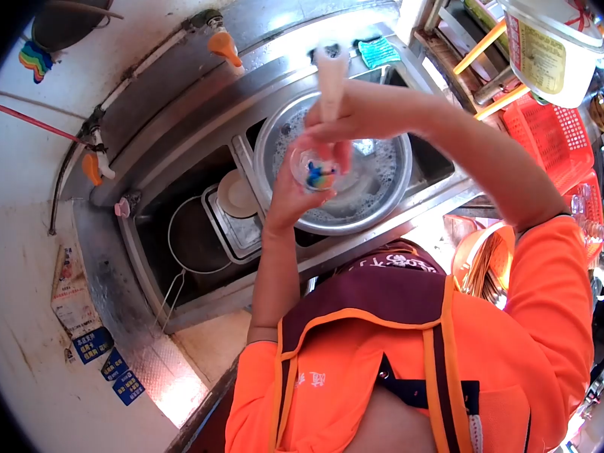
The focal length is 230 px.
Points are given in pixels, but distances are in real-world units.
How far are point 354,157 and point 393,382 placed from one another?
477 millimetres

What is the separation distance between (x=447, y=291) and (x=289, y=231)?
9.48 inches

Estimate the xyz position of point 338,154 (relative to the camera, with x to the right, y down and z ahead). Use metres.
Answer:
(0.038, -0.077, 0.236)

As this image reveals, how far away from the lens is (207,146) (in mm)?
527

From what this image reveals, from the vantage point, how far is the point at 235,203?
0.67 meters

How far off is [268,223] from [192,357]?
62.8cm

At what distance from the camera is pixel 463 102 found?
1.547 ft

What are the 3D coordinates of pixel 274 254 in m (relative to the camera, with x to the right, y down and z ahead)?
(-0.043, 0.043, 0.355)

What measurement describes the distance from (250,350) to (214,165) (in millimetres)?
564

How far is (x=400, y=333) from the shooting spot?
0.630 feet

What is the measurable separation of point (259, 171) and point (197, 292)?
0.56m

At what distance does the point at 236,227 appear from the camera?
68.3cm

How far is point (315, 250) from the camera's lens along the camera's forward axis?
502 mm

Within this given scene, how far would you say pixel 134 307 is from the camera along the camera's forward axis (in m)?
0.54

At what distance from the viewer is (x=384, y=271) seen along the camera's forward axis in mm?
275

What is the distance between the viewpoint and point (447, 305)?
18.0 centimetres

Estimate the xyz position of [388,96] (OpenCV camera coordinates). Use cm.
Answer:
(6.8, -10.6, 15.7)
